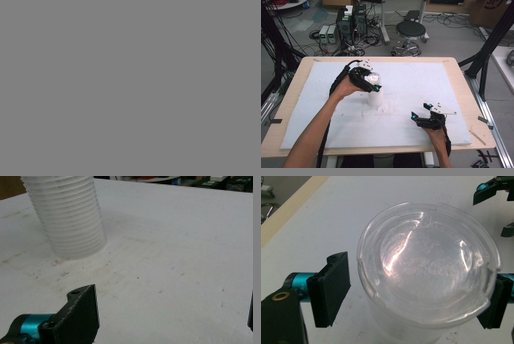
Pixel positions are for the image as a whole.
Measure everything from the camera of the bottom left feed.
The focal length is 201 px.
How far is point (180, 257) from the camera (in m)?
0.225
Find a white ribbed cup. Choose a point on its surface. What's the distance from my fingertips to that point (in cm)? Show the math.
Where the fingertips would meet: at (167, 302), depth ~ 11.2 cm
White ribbed cup: at (70, 215), depth ~ 20.9 cm
Ahead = object depth - fingertip depth = 20.9 - 11.2 = 9.7 cm
Right of the fingertips ~ -9.4 cm
Down from the fingertips ~ -8.4 cm
Total distance = sqrt(ahead**2 + right**2 + down**2) = sqrt(9.7**2 + (-9.4)**2 + (-8.4)**2) = 15.9 cm
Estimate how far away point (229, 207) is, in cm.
32.8
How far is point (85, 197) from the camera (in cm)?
21.1
